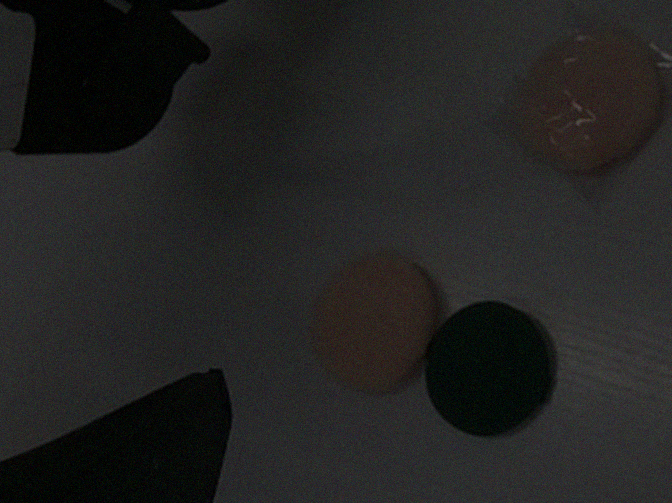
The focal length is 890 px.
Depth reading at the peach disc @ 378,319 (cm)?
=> 37.0
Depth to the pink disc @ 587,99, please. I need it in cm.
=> 33.8
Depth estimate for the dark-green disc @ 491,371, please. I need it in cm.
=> 33.6
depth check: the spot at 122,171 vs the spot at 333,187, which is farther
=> spot at 122,171
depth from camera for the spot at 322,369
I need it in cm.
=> 38.9
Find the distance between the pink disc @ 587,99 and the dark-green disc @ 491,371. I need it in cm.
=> 11.3
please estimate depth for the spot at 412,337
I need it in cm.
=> 35.9
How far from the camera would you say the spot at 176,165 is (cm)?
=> 46.7
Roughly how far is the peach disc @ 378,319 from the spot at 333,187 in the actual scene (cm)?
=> 7.1
